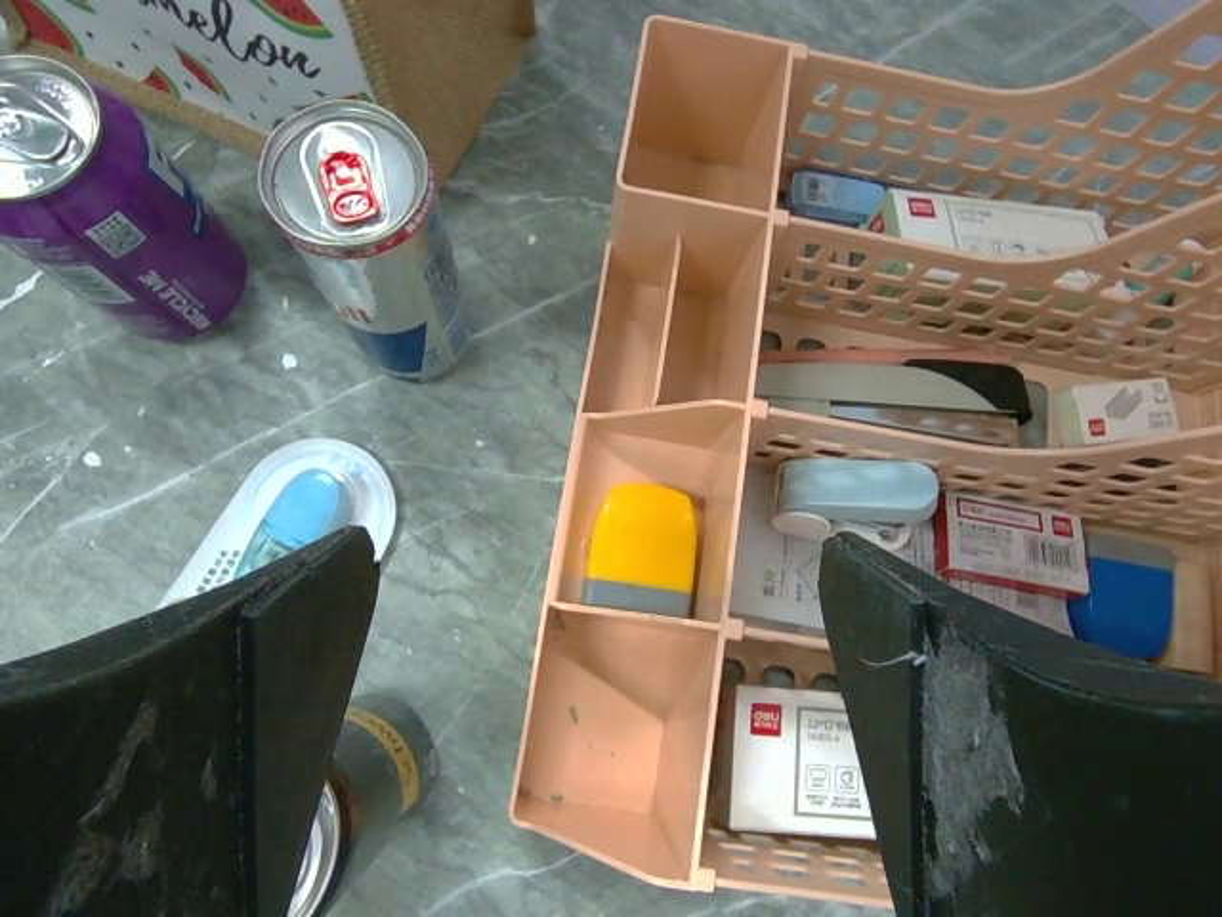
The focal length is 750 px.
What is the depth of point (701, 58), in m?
0.33
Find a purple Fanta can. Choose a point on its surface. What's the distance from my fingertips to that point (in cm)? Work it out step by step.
Where the fingertips would meet: pixel (609, 538), depth ≈ 14.9 cm
Purple Fanta can: pixel (96, 205), depth ≈ 25.2 cm
Ahead = object depth − fingertip depth = 25.2 − 14.9 = 10.3 cm
Right of the fingertips ≈ -17.7 cm
Down from the fingertips ≈ -10.1 cm
Total distance = √(ahead² + right² + down²) = √(10.3² + (-17.7)² + (-10.1)²) = 22.8 cm
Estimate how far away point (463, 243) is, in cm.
37.4
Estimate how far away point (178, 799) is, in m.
0.08
